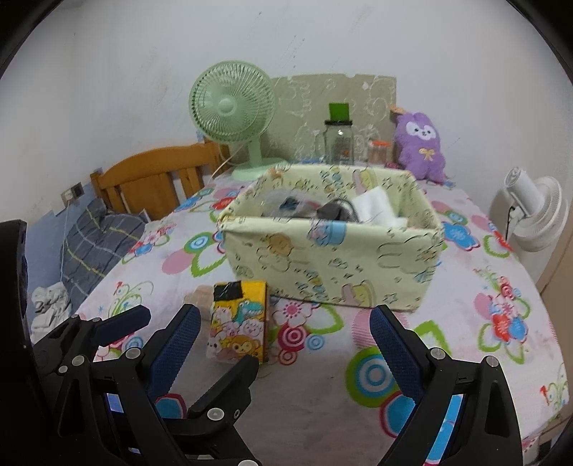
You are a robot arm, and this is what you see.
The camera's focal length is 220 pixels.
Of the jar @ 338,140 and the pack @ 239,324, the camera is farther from the jar.
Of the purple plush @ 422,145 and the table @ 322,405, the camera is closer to the table.
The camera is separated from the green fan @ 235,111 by four hundred twenty-one millimetres.
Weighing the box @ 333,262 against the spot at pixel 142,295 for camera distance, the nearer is the box @ 333,262.
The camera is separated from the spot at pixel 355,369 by one hundred fifty-nine millimetres.
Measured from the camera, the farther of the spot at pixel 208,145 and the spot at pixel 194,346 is the spot at pixel 208,145.
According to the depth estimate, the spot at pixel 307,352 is one hundred eighty millimetres from the camera.
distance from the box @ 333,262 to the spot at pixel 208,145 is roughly six hundred eighty-three millimetres
